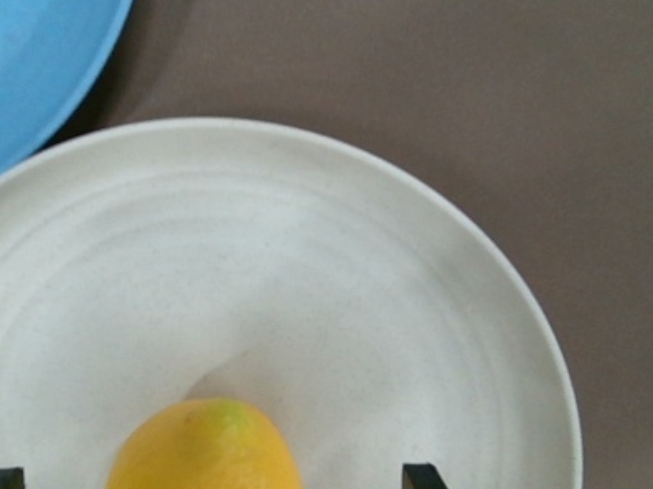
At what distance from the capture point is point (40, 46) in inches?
6.95

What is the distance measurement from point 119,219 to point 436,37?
11.3 cm

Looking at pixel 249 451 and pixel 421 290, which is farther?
pixel 421 290

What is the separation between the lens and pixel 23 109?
6.80 inches

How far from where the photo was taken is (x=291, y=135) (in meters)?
0.171

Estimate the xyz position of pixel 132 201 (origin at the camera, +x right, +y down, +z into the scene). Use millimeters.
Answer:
(-59, -13, 190)

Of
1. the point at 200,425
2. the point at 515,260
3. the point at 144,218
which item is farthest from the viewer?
the point at 515,260

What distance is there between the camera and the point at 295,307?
20.8cm

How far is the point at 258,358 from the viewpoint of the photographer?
21.1 centimetres

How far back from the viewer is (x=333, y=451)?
219mm

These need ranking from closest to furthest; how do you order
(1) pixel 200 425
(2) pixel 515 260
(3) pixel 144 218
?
1. (1) pixel 200 425
2. (3) pixel 144 218
3. (2) pixel 515 260

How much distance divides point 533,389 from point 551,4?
11.8 cm

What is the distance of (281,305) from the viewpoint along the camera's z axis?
208 mm

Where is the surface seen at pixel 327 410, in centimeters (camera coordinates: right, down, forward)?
(0.0, 5.6, 21.6)

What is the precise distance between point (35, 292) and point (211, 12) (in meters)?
0.104

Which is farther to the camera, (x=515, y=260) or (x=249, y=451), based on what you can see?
(x=515, y=260)

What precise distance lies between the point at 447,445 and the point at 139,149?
0.139 meters

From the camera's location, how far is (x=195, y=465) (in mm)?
165

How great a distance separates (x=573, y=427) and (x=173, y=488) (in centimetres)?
11.6

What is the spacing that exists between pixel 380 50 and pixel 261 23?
38 millimetres

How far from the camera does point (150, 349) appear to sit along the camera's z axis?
20.6 cm

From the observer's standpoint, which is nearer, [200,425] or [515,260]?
[200,425]

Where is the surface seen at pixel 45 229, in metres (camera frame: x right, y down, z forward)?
(-0.085, -0.005, 0.185)
